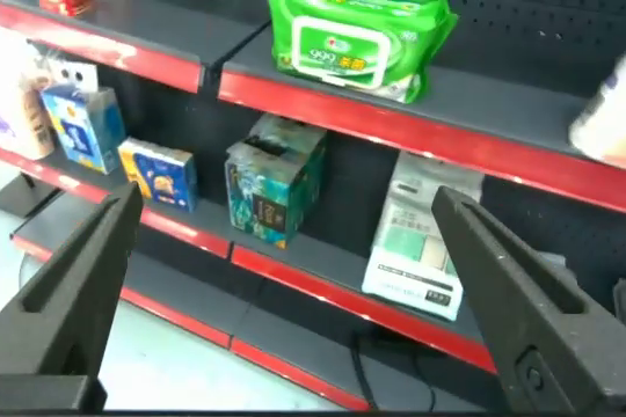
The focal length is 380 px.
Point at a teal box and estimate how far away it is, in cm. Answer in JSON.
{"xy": [82, 111], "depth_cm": 78.0}
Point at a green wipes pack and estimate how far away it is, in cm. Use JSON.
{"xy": [358, 44], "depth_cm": 42.4}
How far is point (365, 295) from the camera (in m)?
0.718
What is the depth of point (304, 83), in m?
0.484
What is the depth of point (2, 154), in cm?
94.7
